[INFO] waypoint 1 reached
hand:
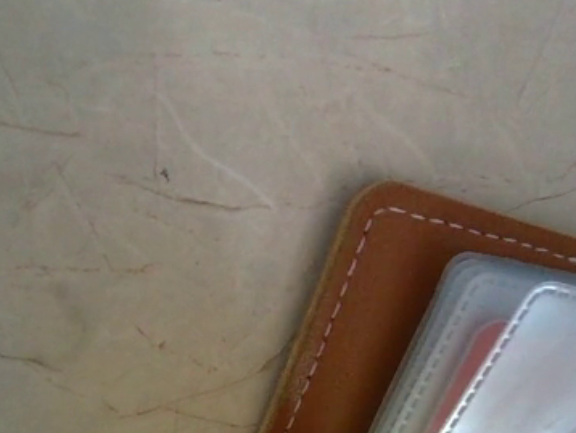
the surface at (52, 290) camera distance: 3 inches
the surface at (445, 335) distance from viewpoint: 3 inches
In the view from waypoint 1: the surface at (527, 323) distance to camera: 3 inches
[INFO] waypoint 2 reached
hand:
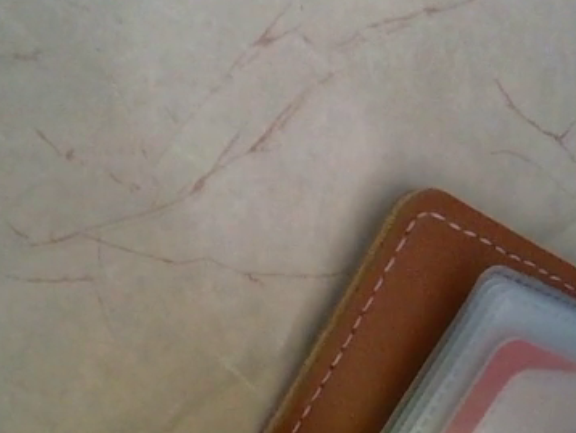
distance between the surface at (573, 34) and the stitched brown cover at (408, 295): 2 inches
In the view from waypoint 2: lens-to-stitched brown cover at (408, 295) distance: 3 inches
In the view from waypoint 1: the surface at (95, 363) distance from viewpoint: 3 inches
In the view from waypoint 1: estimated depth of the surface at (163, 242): 3 inches
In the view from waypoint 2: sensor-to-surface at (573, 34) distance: 4 inches
